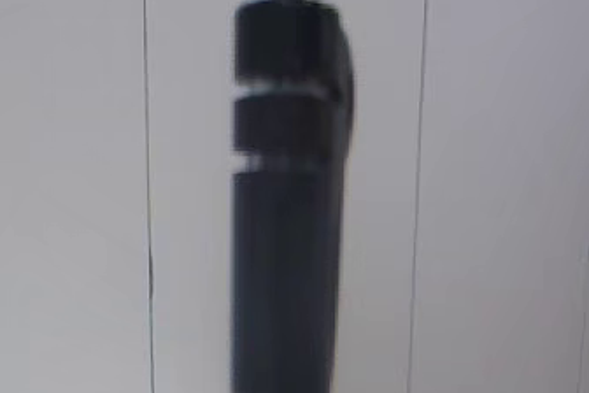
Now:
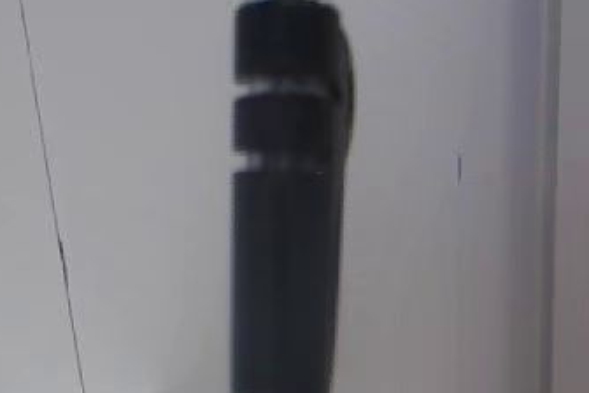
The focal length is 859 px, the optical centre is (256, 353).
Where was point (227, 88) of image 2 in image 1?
hidden
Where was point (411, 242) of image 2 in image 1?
[524, 314]
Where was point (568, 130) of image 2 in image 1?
out of view
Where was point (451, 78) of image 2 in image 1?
out of view
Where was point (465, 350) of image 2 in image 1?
out of view
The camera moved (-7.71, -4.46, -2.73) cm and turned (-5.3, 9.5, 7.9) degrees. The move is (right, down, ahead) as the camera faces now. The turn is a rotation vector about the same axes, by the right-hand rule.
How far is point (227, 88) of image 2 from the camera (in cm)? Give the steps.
Same point in image 1: hidden, so can't triangulate
Depth by eye ≈ 102.0 cm
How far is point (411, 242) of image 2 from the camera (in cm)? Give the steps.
Same point in image 1: (524, 314)
Lens distortion: small
Without the rotation = (524, 314) rotated by (5.3, -9.5, -7.9) degrees = (363, 211)
Shift in x = 363 - 411 = -48 px
Pixels from centre = 363 - 256 = 107 px
Depth = (focal length * move right - pixels from centre * move ahead) / shift = (859 * (-7.71) - 107 * (-2.73)) / (-48) = (-6622.89 - (-292.11)) / (-48) = -6330.78 / (-48) = 131.9 cm
